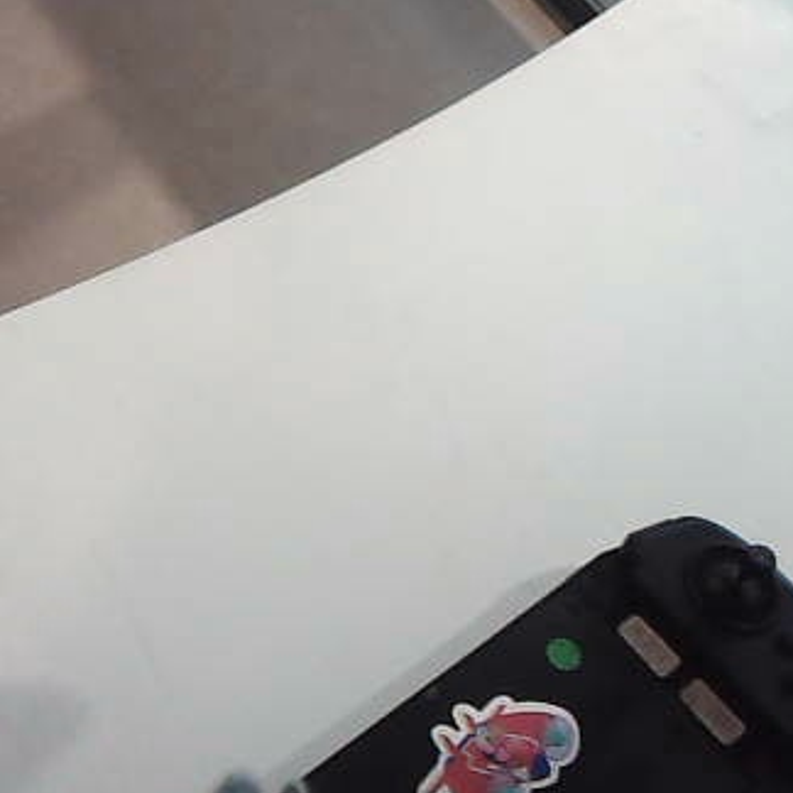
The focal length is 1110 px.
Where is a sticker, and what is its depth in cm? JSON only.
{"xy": [498, 757], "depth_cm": 31.0}
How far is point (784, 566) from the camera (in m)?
0.403
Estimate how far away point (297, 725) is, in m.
0.330
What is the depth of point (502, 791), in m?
0.305
